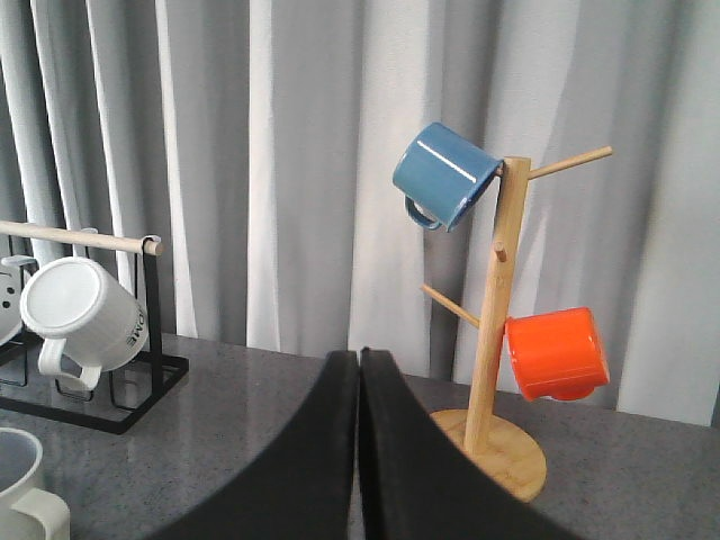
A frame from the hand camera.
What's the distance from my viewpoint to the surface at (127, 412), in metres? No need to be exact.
0.57 m
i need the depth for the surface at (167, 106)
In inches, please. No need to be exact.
26 in
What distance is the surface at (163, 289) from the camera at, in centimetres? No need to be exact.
77 cm
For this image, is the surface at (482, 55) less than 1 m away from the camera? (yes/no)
Yes
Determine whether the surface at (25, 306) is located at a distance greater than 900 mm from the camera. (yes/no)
No
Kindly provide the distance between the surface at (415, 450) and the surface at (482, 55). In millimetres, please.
567 mm
